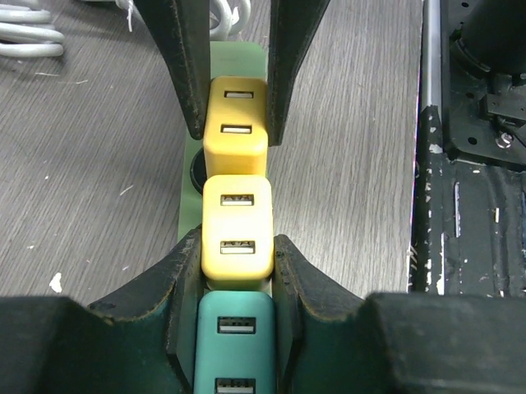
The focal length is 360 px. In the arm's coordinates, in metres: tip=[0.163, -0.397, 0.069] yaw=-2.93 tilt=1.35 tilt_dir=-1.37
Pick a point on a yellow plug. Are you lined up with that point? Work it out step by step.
Yellow plug: pixel (236, 139)
Where the gripper would land if lowered vertically: (236, 241)
Gap right in the image ≈ 0.000 m
Gap up in the image ≈ 0.032 m
Image right, in the arm's axes = (cos(yaw), sin(yaw)) = (cos(-2.93), sin(-2.93)) = (-0.978, -0.210)
Image up, in the arm's axes = (-sin(yaw), cos(yaw)) = (0.210, -0.978)
Move = gap right · image right + gap up · image up = 0.000 · (-0.978, -0.210) + 0.032 · (0.210, -0.978) = (0.007, -0.031) m
Goal = tip + move = (0.163, -0.397) + (0.007, -0.031) = (0.170, -0.428) m
Length of the move = √(0.007² + (-0.031)²) = 0.032 m
Lined up (within 0.02 m)? 0.032 ≥ 0.02, so no
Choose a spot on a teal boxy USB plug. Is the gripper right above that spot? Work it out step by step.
Teal boxy USB plug: pixel (233, 364)
Where the gripper would land if lowered vertically: (236, 241)
Gap right in the image ≈ -0.001 m
Gap up in the image ≈ -0.048 m
Image right, in the arm's axes = (cos(yaw), sin(yaw)) = (cos(-2.93), sin(-2.93)) = (-0.978, -0.210)
Image up, in the arm's axes = (-sin(yaw), cos(yaw)) = (0.210, -0.978)
Move = gap right · image right + gap up · image up = -0.001 · (-0.978, -0.210) + (-0.048) · (0.210, -0.978) = (-0.009, 0.047) m
Goal = tip + move = (0.163, -0.397) + (-0.009, 0.047) = (0.154, -0.350) m
Length of the move = √((-0.009)² + 0.047²) = 0.048 m
Lined up (within 0.02 m)? 0.048 ≥ 0.02, so no
